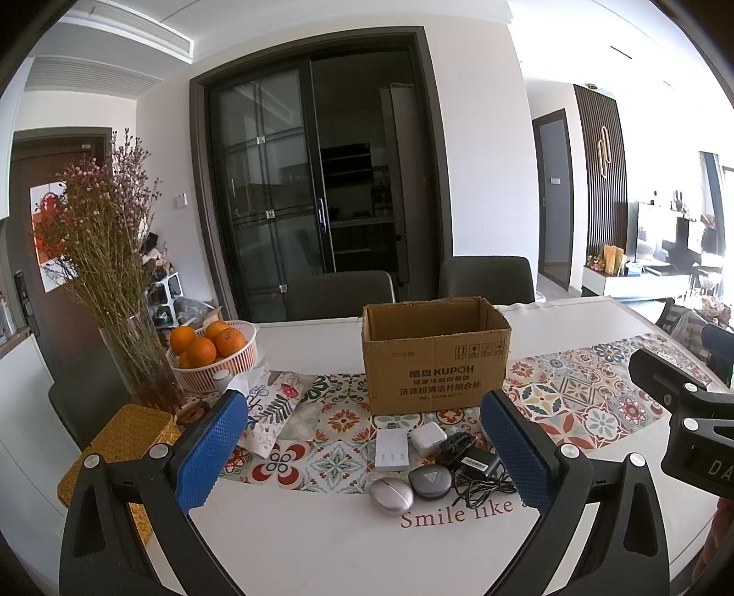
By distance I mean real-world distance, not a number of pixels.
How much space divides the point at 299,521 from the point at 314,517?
0.021 meters

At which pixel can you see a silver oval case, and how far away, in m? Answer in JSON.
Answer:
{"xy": [391, 493], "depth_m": 0.291}

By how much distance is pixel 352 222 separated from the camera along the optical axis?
331.4 cm

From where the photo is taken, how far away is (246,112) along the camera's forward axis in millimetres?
1359

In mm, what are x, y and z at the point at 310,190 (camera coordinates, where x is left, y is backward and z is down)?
(319, -1565, -732)

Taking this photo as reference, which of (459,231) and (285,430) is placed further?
(459,231)

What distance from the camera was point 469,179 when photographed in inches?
54.46

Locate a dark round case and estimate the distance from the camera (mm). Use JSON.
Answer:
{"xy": [430, 482], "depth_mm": 301}

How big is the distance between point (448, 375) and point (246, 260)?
170.0 centimetres

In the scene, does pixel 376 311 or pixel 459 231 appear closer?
pixel 376 311

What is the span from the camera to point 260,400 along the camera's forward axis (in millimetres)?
433

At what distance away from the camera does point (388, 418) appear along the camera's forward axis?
1.492 ft

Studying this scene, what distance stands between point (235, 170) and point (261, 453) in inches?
68.95

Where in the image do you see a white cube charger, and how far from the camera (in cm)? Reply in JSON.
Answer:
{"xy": [428, 441], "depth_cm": 36.4}

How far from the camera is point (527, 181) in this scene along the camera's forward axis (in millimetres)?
1349

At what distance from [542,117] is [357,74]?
2262 mm

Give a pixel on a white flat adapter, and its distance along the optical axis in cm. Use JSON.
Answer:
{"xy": [391, 449], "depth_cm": 37.4}

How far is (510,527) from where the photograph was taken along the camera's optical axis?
0.760 ft

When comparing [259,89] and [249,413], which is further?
[259,89]

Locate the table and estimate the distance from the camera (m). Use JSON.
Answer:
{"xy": [321, 541], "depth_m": 0.256}

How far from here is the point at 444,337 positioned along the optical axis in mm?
390

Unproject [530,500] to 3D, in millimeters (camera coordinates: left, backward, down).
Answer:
(-50, -60, 57)
